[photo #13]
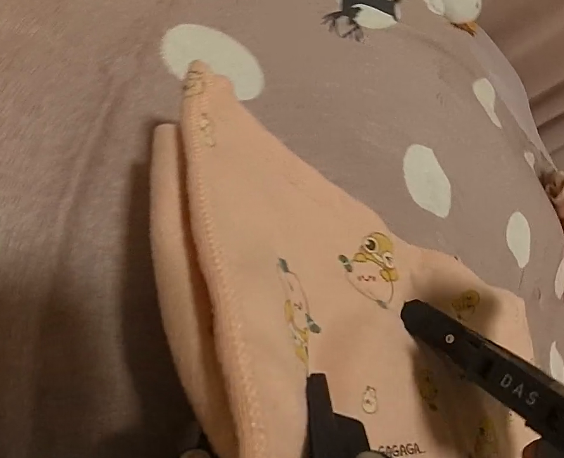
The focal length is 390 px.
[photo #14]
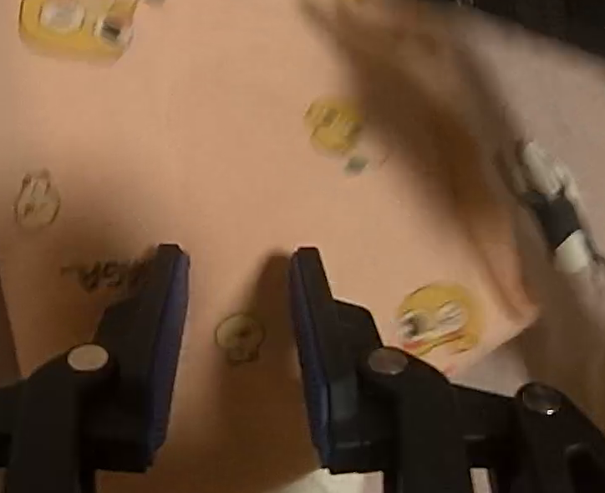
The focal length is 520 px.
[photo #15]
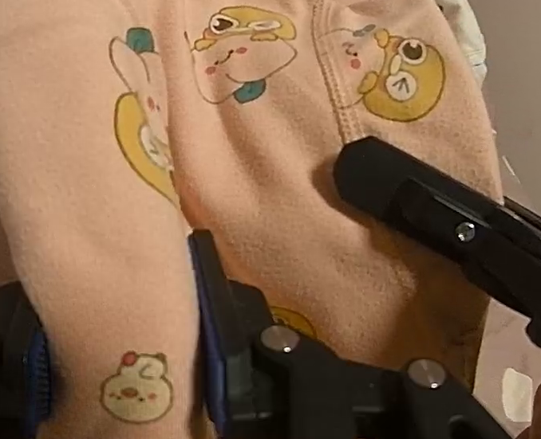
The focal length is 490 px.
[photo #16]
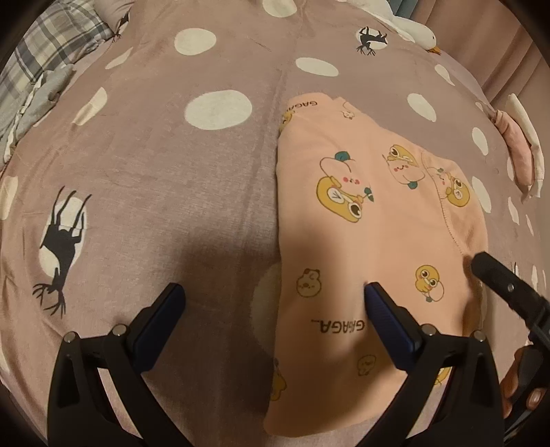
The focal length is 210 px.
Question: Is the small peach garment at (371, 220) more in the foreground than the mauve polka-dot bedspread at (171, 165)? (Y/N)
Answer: Y

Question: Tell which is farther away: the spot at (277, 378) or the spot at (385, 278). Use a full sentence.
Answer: For the spot at (277, 378) versus the spot at (385, 278), the deeper object is the spot at (385, 278).

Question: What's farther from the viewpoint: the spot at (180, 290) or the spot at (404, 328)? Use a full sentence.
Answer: Comparing how far the spot at (180, 290) and the spot at (404, 328) are from the camera, the farther is the spot at (180, 290).

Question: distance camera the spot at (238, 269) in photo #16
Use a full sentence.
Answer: The estimated depth of the spot at (238, 269) in photo #16 from the camera is 4.7 inches.

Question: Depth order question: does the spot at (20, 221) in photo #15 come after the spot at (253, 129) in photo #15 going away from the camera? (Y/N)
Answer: N

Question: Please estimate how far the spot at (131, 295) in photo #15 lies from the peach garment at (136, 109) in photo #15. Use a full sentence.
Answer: The spot at (131, 295) in photo #15 and the peach garment at (136, 109) in photo #15 are 1.5 inches apart.

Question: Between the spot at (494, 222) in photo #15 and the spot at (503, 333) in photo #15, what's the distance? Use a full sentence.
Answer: The spot at (494, 222) in photo #15 and the spot at (503, 333) in photo #15 are 17.8 inches apart.

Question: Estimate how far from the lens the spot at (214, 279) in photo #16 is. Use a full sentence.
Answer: The depth at the spot at (214, 279) in photo #16 is 4.5 inches.

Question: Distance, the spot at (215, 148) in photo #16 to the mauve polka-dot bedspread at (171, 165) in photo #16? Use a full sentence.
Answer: Going straight from the spot at (215, 148) in photo #16 to the mauve polka-dot bedspread at (171, 165) in photo #16 covers 1.4 inches.

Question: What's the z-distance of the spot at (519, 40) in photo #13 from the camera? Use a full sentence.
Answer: From the lens, the spot at (519, 40) in photo #13 is about 37.9 inches away.

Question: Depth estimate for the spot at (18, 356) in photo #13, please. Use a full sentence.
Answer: Along the camera's viewing axis, the spot at (18, 356) in photo #13 is 3.3 inches out.

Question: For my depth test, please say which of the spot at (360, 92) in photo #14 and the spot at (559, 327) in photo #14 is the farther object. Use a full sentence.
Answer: Between the spot at (559, 327) in photo #14 and the spot at (360, 92) in photo #14, the one that lies farther from the camera is the spot at (559, 327) in photo #14.

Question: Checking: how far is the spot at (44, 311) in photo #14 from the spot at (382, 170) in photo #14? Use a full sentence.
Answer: Going straight from the spot at (44, 311) in photo #14 to the spot at (382, 170) in photo #14 covers 4.4 inches.

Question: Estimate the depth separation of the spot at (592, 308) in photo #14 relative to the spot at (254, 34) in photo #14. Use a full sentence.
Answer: The spot at (592, 308) in photo #14 is more remote from the camera than the spot at (254, 34) in photo #14 by 3.0 inches.

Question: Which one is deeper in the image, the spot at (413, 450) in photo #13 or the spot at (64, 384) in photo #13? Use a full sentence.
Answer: When the spot at (64, 384) in photo #13 and the spot at (413, 450) in photo #13 are compared by camera distance, the farther is the spot at (413, 450) in photo #13.

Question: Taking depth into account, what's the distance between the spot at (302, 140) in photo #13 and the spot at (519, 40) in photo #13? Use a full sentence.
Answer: The distance separating the spot at (302, 140) in photo #13 and the spot at (519, 40) in photo #13 is roughly 46.7 inches.

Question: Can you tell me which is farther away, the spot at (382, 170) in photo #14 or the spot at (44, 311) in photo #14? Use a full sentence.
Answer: Depth comparison of the spot at (382, 170) in photo #14 and the spot at (44, 311) in photo #14: the farther is the spot at (382, 170) in photo #14.

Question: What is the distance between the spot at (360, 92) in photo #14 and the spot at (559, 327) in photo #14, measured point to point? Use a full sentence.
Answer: The actual distance between the spot at (360, 92) in photo #14 and the spot at (559, 327) in photo #14 is close to 5.4 inches.

